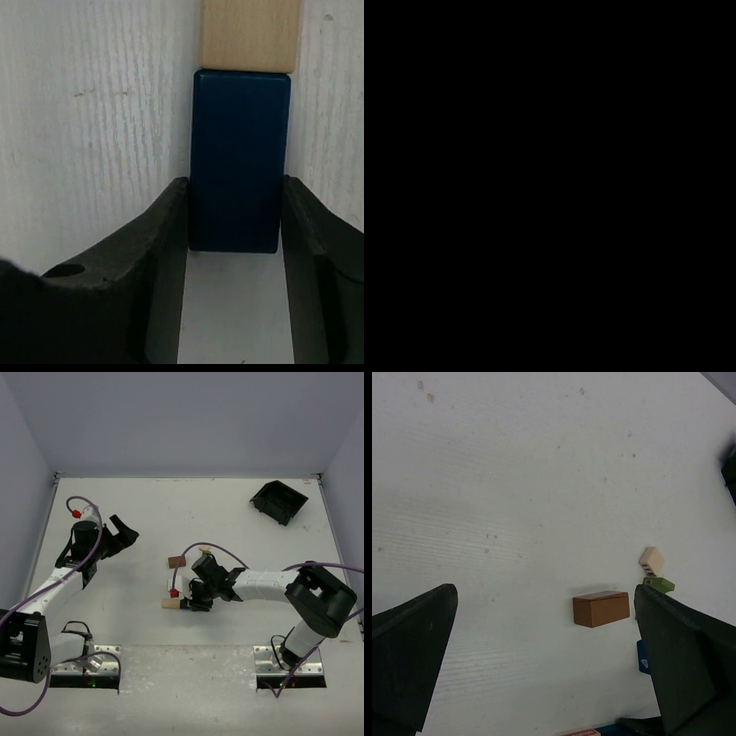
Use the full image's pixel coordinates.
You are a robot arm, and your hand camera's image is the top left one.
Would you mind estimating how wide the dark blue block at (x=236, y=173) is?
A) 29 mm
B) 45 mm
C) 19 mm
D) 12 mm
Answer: A)
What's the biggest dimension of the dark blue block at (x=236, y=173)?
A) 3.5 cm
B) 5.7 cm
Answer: B)
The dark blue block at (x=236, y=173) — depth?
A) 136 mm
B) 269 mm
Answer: A)
